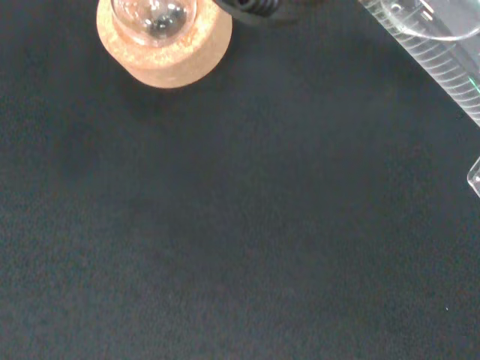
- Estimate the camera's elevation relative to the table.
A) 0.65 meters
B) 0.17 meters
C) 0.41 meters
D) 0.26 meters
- D)
